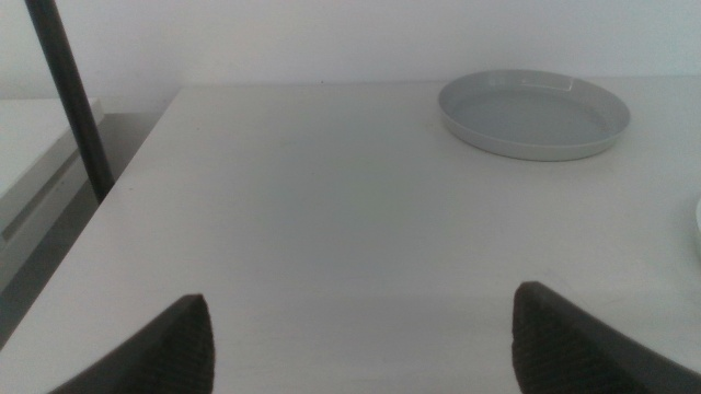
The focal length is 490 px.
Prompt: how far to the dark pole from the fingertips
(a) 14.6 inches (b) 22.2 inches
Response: a

